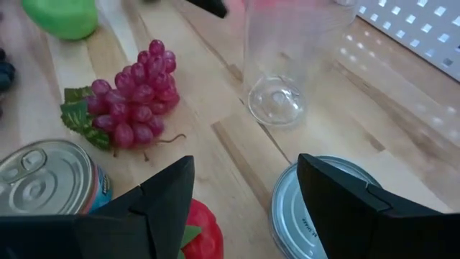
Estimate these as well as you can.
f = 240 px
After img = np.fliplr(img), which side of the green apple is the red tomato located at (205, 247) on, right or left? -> left
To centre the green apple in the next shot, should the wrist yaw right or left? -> left
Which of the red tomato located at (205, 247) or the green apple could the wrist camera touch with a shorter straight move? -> the red tomato
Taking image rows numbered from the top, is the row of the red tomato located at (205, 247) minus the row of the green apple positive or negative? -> positive
